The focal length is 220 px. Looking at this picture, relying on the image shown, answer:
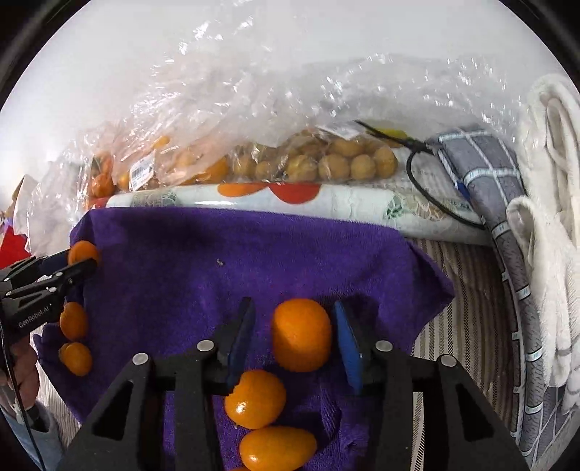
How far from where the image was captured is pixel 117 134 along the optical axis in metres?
0.208

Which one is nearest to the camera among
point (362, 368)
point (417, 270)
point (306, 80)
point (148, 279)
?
point (362, 368)

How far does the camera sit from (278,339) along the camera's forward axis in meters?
0.103

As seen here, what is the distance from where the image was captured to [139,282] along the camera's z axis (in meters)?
0.162

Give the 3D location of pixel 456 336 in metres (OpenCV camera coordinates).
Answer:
(0.113, 0.063, 0.117)

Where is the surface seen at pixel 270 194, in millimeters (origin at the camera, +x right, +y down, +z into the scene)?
(-17, -37, 156)

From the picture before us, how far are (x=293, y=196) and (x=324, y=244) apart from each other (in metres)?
0.046

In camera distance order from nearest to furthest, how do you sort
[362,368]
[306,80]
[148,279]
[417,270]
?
1. [362,368]
2. [417,270]
3. [306,80]
4. [148,279]

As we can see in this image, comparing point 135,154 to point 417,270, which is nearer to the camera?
point 417,270

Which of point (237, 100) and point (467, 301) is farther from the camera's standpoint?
point (237, 100)

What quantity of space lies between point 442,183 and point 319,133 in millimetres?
112

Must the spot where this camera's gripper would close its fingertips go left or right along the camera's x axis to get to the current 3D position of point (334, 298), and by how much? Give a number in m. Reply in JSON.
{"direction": "right", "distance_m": 0.022}

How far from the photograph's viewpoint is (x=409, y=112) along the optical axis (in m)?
0.131

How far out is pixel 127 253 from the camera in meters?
0.177

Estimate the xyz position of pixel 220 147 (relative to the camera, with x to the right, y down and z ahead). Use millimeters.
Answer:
(-69, -93, 188)

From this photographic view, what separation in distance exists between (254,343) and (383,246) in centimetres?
9.5

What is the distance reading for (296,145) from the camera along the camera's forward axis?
0.179m

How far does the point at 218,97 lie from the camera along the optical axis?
6.74 inches

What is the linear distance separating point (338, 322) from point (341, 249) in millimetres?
42

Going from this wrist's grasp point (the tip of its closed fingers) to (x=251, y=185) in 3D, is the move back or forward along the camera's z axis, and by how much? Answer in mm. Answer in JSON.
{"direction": "forward", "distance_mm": 38}

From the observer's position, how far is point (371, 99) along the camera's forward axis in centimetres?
12.4

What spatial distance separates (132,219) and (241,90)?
0.509 feet

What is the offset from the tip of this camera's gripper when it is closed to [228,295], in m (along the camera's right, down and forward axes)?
(-0.046, -0.003, 0.018)

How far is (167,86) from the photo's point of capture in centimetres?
17.1

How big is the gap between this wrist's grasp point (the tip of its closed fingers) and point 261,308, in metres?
0.024

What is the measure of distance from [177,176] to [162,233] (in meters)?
0.064
